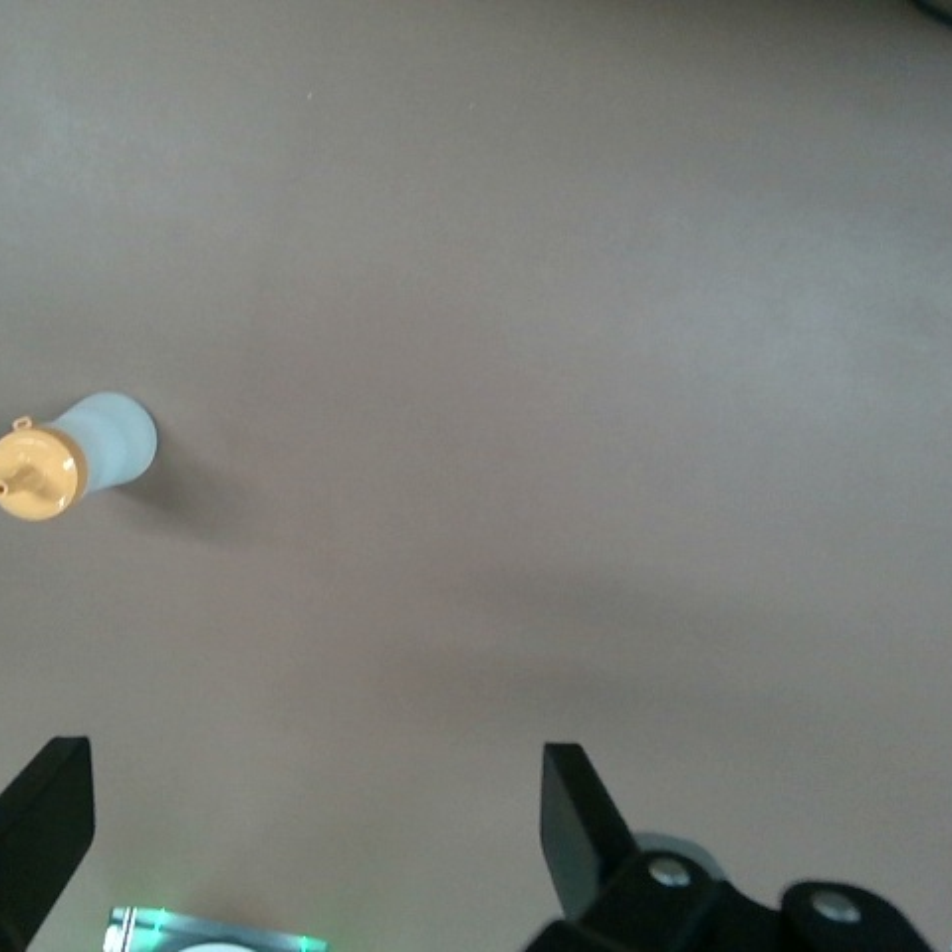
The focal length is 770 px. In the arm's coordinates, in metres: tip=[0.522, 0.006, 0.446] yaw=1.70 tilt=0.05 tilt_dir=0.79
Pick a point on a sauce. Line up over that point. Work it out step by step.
Sauce: pixel (78, 451)
Spot straight below the gripper: (336, 466)
Offset right in the image ≈ -0.152 m
Offset up in the image ≈ 0.032 m
Image right, in the arm's axes = (cos(yaw), sin(yaw)) = (cos(1.70), sin(1.70)) = (-0.129, 0.992)
Image up, in the arm's axes = (-sin(yaw), cos(yaw)) = (-0.992, -0.129)
Move = offset right × image right + offset up × image up = -0.152 × (-0.129, 0.992) + 0.032 × (-0.992, -0.129) = (-0.012, -0.155) m
New position = tip + move = (0.522, 0.006) + (-0.012, -0.155) = (0.510, -0.149) m
Length of the move = √((-0.012)² + (-0.155)²) = 0.155 m
Lined up to begin with (within 0.02 m)? 0.155 ≥ 0.02, so no
